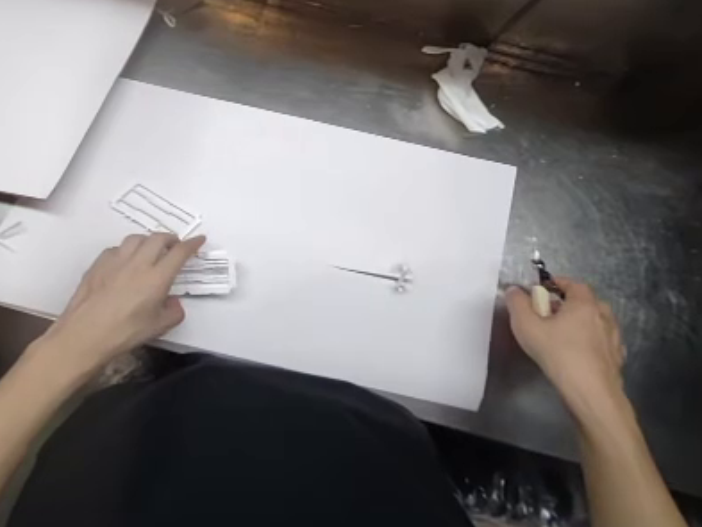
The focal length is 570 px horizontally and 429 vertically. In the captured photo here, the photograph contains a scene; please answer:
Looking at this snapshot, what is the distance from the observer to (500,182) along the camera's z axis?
638mm

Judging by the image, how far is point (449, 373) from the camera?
61.1cm

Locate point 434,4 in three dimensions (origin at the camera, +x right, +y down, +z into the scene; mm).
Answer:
(100, -374, 574)

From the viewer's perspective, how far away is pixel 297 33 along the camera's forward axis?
59.6 centimetres

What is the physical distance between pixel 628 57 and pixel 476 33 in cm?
17.3

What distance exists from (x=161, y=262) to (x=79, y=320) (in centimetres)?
8.3

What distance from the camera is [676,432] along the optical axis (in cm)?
66.6

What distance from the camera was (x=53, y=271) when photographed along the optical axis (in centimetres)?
52.7

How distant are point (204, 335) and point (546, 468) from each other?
17.47 inches

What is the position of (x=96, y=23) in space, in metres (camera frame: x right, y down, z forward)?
(-0.262, -0.317, 0.496)

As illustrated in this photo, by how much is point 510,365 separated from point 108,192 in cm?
44.4

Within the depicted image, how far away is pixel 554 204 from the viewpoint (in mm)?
657

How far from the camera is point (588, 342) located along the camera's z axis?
50.5 cm

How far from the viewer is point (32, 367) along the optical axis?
39.9 cm

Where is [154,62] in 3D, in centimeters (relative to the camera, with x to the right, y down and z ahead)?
(-21.6, -28.6, 55.8)

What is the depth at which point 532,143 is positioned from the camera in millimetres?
665
